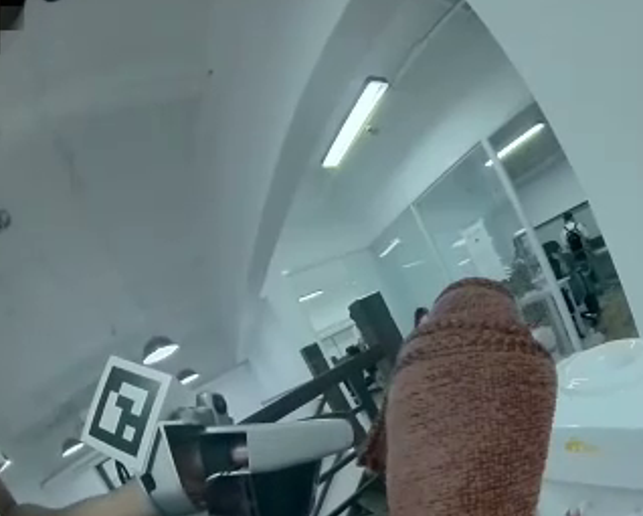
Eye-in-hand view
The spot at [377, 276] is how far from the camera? Roughly 5.114 m from the viewpoint.
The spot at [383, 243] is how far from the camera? Roughly 4.750 m from the viewpoint.
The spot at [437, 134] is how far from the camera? Roughly 3.216 m from the viewpoint.
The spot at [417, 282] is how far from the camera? Roughly 4.278 m from the viewpoint.
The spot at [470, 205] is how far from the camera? Roughly 3.258 m from the viewpoint.
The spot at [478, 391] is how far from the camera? Roughly 0.057 m from the viewpoint.
